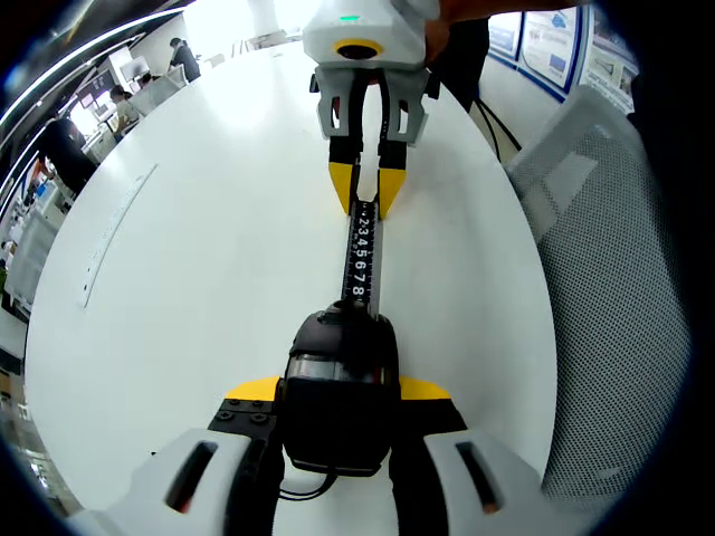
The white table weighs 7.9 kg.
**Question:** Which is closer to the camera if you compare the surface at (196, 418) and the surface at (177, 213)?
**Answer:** surface at (196, 418)

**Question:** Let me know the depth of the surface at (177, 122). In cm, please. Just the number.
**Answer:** 41.7

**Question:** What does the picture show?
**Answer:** A wrist-camera view of a gripper and a second, facing gripper with yellow-tipped jaws at either end of a black numbered ruler, over a white table in an office-like room.

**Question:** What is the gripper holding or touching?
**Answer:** A black ruler with white numbers.

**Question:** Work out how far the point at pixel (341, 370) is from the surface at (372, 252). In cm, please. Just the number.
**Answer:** 11.9

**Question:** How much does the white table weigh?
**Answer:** 7.9 kg

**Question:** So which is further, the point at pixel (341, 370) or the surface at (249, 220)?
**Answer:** surface at (249, 220)

